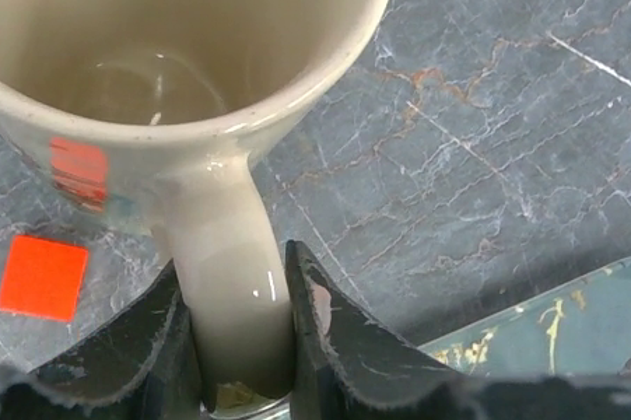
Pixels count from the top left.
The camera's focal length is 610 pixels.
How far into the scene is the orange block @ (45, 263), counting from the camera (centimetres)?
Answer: Roughly 20.1 centimetres.
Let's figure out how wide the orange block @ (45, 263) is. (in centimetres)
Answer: Roughly 2.5 centimetres.
